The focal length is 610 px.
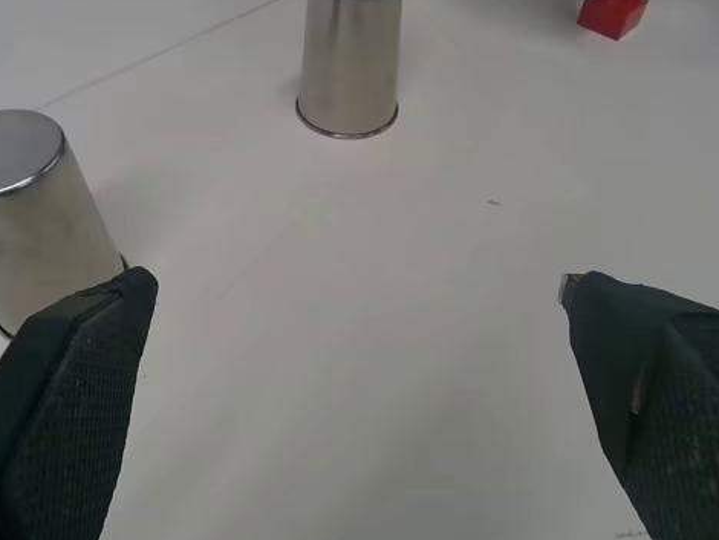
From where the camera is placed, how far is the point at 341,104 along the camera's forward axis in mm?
307

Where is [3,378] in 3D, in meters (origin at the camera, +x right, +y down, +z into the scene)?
(-0.039, 0.012, 0.064)

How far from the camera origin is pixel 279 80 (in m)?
0.347

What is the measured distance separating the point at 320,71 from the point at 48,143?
14.6 centimetres

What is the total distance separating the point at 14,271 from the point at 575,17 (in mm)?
380

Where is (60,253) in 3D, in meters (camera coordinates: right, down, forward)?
(-0.108, -0.006, 0.210)

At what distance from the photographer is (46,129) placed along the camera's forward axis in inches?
7.86

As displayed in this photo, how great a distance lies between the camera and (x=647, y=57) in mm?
386

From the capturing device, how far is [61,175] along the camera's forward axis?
0.649 feet

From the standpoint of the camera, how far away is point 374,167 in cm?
30.6

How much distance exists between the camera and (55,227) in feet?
0.668

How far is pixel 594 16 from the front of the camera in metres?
0.395

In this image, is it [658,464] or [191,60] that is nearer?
[658,464]

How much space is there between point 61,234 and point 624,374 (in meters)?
0.189

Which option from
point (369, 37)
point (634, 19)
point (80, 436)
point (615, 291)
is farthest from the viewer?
point (634, 19)

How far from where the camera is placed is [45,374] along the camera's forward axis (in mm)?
64

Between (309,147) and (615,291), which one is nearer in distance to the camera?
(615,291)

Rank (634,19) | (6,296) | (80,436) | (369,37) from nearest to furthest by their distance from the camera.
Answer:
(80,436) < (6,296) < (369,37) < (634,19)

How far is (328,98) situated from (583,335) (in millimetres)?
236

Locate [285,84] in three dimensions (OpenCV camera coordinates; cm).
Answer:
(-4.3, -10.8, 34.4)

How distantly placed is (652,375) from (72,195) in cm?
19.3

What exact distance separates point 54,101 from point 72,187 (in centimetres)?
15.0
